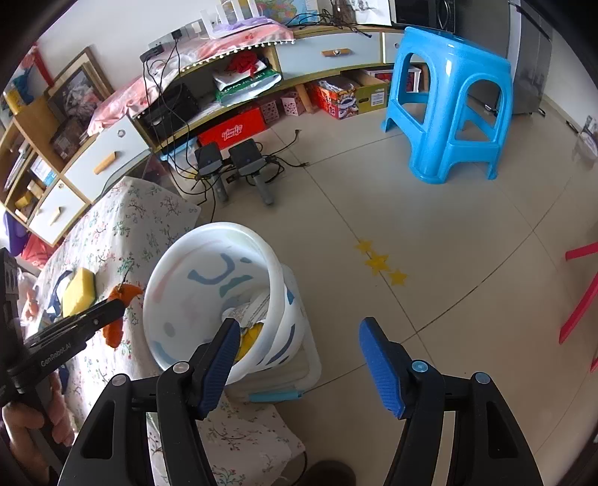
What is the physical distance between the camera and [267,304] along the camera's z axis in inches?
14.57

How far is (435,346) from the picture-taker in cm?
42.6

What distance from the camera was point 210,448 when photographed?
0.626 feet

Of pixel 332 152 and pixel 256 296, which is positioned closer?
pixel 256 296

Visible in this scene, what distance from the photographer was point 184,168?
2.650 ft

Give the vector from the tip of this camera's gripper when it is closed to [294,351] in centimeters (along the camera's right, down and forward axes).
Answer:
(-1.0, 10.2, 21.3)

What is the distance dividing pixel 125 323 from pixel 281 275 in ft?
0.69

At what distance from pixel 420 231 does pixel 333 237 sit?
23.7 centimetres

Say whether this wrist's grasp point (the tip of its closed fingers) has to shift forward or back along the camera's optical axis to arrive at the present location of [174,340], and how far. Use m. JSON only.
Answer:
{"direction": "forward", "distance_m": 0.130}

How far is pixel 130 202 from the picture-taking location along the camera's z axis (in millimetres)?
346

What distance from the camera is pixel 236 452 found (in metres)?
0.20

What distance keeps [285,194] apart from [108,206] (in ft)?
1.63

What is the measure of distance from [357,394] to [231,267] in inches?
14.12

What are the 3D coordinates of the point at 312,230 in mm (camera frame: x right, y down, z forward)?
(33, -87, 609)

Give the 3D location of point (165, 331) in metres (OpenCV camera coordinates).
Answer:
(-0.175, 0.089, 0.253)

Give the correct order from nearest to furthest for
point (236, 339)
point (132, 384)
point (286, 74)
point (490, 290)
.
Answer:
1. point (132, 384)
2. point (236, 339)
3. point (490, 290)
4. point (286, 74)

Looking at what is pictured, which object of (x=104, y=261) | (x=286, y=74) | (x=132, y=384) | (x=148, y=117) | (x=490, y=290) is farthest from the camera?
(x=286, y=74)

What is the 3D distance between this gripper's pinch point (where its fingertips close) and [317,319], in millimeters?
389

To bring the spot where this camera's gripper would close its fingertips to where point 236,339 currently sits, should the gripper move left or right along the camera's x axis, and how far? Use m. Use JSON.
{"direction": "left", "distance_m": 0.031}

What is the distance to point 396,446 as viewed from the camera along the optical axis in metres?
0.35

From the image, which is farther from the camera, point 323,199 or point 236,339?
point 323,199

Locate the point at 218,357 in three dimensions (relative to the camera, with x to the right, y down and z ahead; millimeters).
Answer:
(-32, 37, 80)

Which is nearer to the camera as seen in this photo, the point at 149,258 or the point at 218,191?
the point at 149,258

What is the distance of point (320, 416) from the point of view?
41.0 cm

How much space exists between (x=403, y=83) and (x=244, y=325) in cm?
86.8

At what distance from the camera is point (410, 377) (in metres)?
0.07

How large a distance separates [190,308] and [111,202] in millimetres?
298
